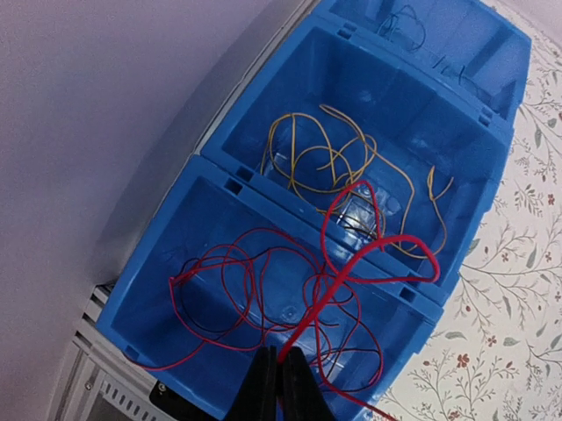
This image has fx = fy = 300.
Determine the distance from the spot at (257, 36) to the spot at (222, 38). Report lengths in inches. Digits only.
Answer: 3.2
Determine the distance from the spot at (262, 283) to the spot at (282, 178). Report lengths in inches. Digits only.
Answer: 4.3
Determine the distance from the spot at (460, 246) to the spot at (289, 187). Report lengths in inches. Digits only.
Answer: 7.0
